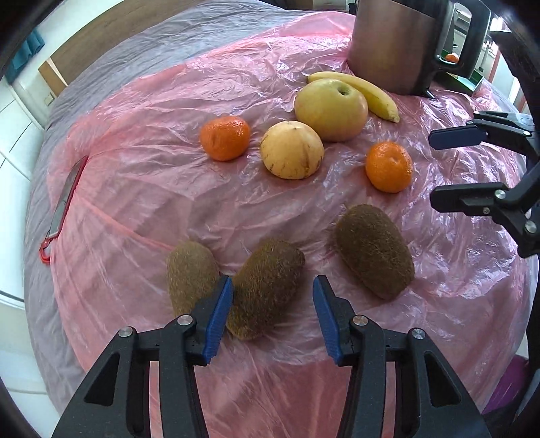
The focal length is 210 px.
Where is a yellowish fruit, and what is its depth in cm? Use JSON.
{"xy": [291, 148], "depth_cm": 14.7}
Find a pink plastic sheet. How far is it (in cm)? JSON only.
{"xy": [149, 192], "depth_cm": 17.1}
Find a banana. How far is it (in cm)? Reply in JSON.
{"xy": [381, 104], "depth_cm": 18.4}
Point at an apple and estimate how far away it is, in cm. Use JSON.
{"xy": [329, 105], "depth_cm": 15.4}
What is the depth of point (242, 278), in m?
0.127
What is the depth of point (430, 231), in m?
0.132
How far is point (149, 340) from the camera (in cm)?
6.5
